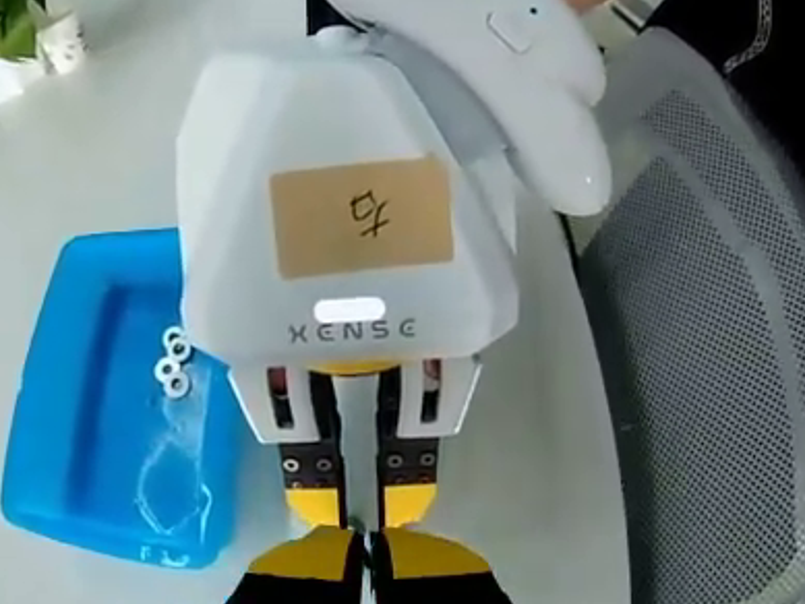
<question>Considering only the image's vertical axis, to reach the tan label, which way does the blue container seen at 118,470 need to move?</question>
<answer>up</answer>
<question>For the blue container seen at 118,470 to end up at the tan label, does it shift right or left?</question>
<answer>right</answer>
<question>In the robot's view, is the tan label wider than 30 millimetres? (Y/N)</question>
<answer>N</answer>
